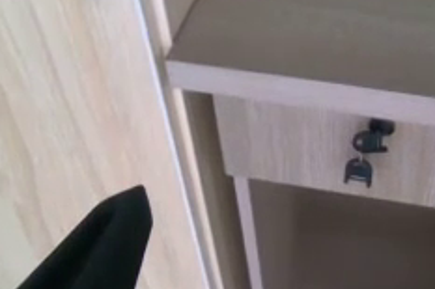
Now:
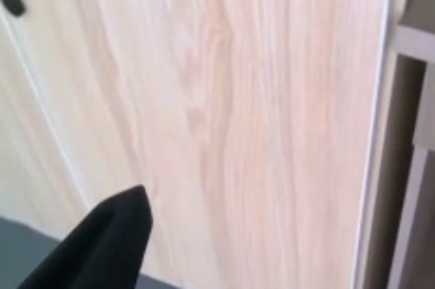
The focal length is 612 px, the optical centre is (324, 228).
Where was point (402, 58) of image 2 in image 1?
[186, 93]
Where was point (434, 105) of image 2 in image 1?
[232, 134]
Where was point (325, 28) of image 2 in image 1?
[95, 73]
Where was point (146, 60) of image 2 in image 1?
out of view
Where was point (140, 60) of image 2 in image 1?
out of view
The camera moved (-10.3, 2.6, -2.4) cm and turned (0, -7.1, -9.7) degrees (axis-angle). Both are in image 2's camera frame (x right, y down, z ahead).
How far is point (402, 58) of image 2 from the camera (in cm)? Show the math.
Same point in image 1: (186, 93)
Lens distortion: small
With the camera's turn undone = (186, 93) rotated by (0, 7.1, 9.7) degrees = (288, 81)
Disparity in x = 288 - 402 = -114 px
Pixels from centre = 288 - 324 = -36 px
Depth = (focal length * move right - pixels from centre * move ahead) / disparity = (612 * (-10.3) - (-36) * (-2.4)) / (-114) = (-6303.6 - 86.4) / (-114) = -6390 / (-114) = 56.1 cm
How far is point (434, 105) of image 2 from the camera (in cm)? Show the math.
Same point in image 1: (232, 134)
Lens distortion: small
With the camera's turn undone = (232, 134) rotated by (0, 7.1, 9.7) degrees = (325, 127)
Disparity in x = 325 - 434 = -109 px
Pixels from centre = 325 - 324 = 1 px
Depth = (focal length * move right - pixels from centre * move ahead) / disparity = (612 * (-10.3) - 1 * (-2.4)) / (-109) = (-6303.6 - (-2.4)) / (-109) = -6301.2 / (-109) = 57.8 cm
